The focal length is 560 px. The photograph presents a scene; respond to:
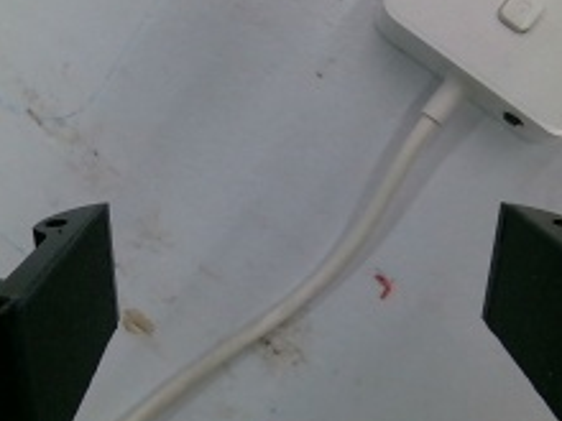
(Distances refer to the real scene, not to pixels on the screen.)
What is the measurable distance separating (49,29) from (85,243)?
18.4 cm

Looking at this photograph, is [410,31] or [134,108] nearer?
[410,31]

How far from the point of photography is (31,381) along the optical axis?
0.074 metres

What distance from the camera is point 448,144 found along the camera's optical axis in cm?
23.4

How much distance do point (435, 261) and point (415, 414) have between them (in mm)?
69

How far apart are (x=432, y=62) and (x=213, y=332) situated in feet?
0.483

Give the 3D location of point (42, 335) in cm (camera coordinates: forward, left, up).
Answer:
(7.8, 3.5, -1.8)

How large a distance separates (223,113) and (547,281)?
17.1cm

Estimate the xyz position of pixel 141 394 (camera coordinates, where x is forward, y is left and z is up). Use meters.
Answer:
(0.256, 0.066, -0.087)

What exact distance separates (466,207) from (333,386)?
0.319ft

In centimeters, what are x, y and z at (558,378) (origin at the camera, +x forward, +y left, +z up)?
(9.3, -4.6, -2.8)

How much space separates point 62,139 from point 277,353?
0.452 feet

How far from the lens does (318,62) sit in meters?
0.236

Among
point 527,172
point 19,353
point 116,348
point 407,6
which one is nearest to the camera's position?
point 19,353

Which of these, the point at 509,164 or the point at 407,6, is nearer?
the point at 407,6

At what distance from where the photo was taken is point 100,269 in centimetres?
11.3

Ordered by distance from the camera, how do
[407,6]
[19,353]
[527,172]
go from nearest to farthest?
1. [19,353]
2. [407,6]
3. [527,172]

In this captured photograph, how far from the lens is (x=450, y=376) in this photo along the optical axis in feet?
0.795

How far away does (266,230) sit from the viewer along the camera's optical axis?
24.4 cm

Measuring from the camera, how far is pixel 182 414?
0.255 metres

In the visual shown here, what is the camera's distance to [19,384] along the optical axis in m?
0.073

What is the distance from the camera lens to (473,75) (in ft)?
0.665
